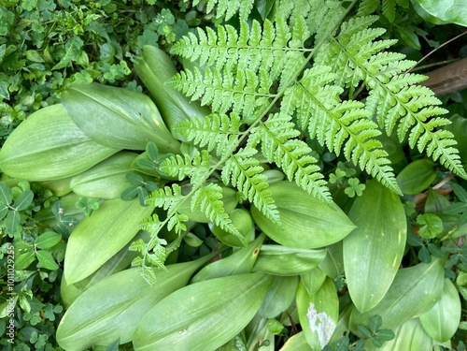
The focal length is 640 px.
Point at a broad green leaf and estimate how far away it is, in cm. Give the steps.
Location: (374, 244)
Edges: (362, 312), (382, 185)
Size in the image = √((382 - 362)² + (312 - 185)²) = 129 px
Real size ≈ 13.5 cm
Depth = focal length × real size / size in the image = 640 × 13.5 / 129 = 67.0 cm
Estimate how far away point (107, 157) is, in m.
0.739
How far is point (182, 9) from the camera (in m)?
0.758
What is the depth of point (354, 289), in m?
0.673
